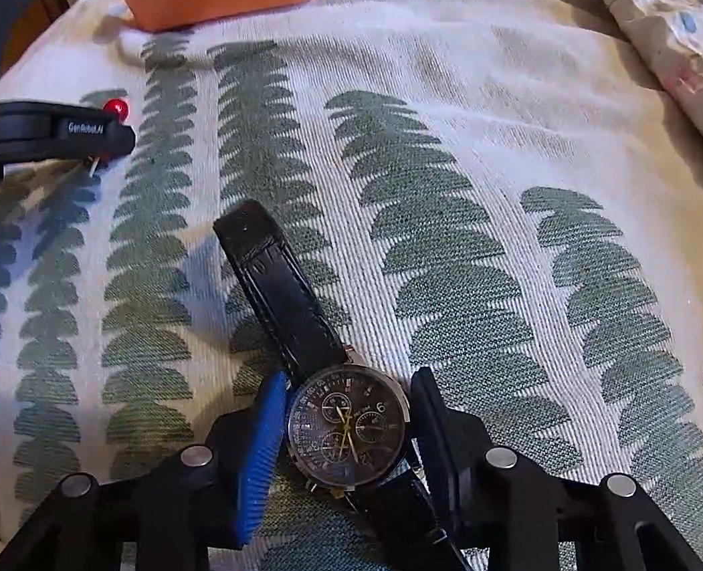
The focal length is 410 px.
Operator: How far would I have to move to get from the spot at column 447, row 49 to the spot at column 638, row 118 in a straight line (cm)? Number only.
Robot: 13.2
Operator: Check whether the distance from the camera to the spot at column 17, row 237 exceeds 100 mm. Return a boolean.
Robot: True
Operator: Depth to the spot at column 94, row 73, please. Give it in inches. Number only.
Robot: 10.6
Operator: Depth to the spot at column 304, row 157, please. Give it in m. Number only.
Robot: 0.188
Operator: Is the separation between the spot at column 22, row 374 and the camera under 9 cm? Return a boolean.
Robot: False
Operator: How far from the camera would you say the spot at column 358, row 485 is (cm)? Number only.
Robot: 10.4
